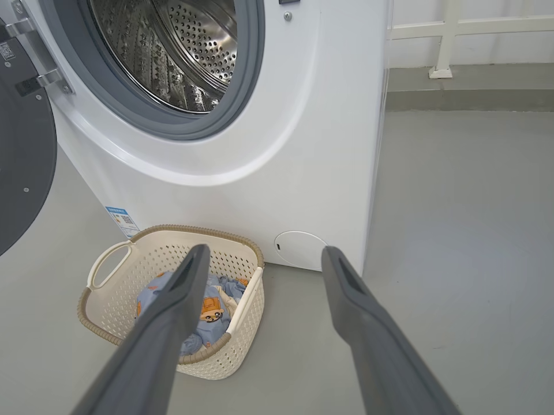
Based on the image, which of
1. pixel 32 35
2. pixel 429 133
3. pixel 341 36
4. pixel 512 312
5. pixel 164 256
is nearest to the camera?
pixel 341 36

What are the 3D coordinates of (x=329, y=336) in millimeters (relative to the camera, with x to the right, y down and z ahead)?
(84, 207, 469)

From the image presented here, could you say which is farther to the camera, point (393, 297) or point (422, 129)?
point (422, 129)

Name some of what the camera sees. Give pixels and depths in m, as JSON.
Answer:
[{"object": "basket", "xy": [164, 253], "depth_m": 0.560}, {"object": "open door", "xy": [19, 173], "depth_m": 0.393}, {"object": "white railing", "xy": [441, 35], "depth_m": 0.893}]

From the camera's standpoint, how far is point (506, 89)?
2.810 feet

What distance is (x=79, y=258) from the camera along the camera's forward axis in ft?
2.214

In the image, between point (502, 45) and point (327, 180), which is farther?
point (502, 45)

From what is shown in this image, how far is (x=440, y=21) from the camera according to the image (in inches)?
34.99

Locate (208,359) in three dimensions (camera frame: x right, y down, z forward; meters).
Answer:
(-0.083, 0.185, 0.343)

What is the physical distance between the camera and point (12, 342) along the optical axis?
525mm

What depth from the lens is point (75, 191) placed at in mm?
907

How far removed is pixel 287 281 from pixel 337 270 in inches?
18.87

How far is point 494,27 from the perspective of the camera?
0.847 meters

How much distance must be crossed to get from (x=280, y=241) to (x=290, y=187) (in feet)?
0.431

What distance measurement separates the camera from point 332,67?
289 millimetres

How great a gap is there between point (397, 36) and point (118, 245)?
0.991 meters

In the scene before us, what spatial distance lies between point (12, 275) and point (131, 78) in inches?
23.77

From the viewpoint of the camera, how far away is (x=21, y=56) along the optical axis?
0.361 metres
